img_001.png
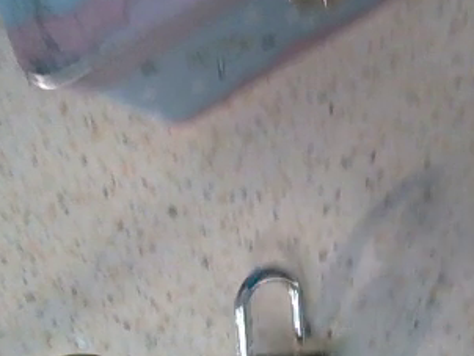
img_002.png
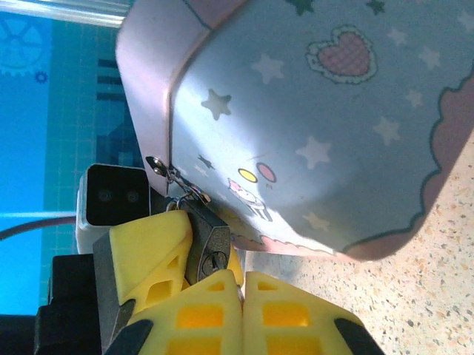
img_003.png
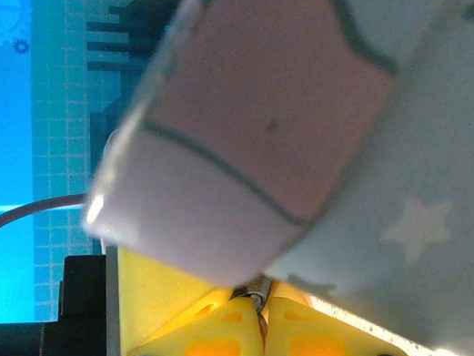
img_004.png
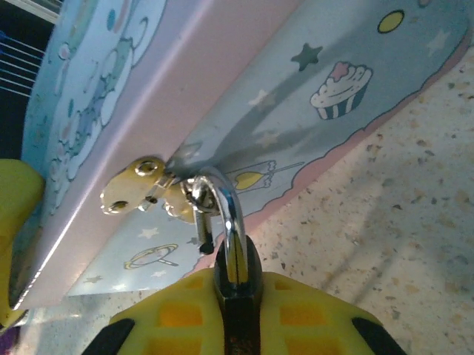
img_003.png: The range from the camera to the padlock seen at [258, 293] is 9 centimeters.
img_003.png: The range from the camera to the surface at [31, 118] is 76 centimeters.
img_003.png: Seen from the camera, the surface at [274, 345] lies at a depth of 7 centimeters.
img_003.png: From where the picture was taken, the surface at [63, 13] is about 78 centimeters away.
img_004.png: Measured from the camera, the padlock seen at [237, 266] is 7 centimeters away.
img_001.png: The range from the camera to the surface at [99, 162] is 26 centimeters.
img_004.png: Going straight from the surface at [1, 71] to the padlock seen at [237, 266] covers 77 centimeters.
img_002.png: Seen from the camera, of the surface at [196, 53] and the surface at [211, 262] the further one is the surface at [211, 262].
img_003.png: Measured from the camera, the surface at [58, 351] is 13 centimeters away.
